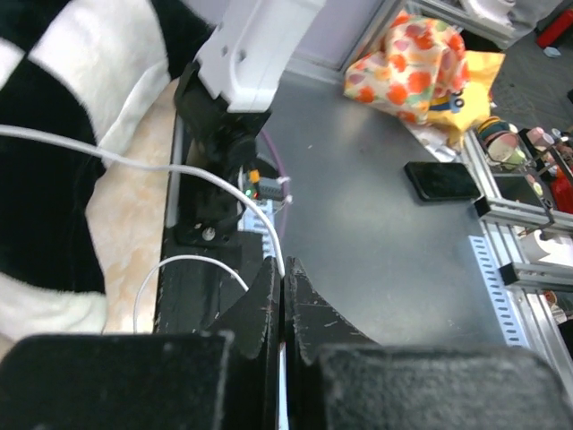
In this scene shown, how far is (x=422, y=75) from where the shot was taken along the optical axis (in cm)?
63.8

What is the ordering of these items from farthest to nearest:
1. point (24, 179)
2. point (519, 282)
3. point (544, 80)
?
1. point (544, 80)
2. point (519, 282)
3. point (24, 179)

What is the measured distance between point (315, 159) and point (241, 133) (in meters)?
0.225

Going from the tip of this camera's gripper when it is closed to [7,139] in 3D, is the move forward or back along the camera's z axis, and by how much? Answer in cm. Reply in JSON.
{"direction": "forward", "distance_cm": 11.0}

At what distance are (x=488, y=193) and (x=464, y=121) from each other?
0.140 meters

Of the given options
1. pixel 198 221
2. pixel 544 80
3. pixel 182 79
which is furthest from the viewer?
pixel 544 80

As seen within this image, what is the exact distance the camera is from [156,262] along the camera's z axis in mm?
401

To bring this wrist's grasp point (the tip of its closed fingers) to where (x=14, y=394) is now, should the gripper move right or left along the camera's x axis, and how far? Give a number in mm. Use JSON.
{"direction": "left", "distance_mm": 20}

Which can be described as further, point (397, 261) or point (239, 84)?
point (397, 261)

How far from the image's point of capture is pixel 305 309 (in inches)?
3.61

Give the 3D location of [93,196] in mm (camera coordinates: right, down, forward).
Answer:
(-205, -20, 409)

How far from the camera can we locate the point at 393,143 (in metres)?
0.668

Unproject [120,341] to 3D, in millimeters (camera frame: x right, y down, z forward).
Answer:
(-14, 11, 33)

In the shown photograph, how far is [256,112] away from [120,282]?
0.693 ft

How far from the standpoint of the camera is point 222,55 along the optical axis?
31.7cm

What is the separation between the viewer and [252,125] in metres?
0.370

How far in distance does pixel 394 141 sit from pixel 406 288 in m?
0.280

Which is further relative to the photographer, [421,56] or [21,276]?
[421,56]

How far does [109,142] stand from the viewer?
0.370 m

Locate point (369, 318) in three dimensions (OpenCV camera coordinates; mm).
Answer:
(100, 124, 466)

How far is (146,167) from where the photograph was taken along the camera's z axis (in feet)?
1.455

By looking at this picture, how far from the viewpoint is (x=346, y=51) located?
2.244ft

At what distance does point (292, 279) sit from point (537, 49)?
4.692 metres

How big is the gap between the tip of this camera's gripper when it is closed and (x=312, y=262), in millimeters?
330

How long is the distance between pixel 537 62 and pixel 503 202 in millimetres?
3776

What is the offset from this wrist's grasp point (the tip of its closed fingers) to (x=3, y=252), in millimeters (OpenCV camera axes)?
(-201, 7, 122)

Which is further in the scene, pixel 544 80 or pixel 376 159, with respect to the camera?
pixel 544 80
